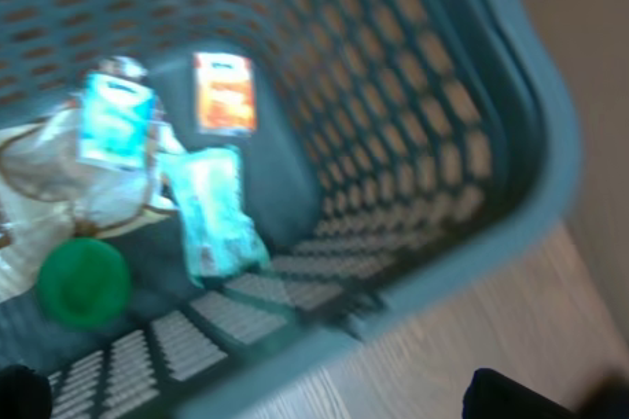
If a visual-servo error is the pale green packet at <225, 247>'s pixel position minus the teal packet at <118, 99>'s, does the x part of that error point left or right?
right
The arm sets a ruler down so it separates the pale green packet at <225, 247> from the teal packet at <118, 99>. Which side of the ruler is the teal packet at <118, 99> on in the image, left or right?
left
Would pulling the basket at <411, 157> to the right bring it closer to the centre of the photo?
no
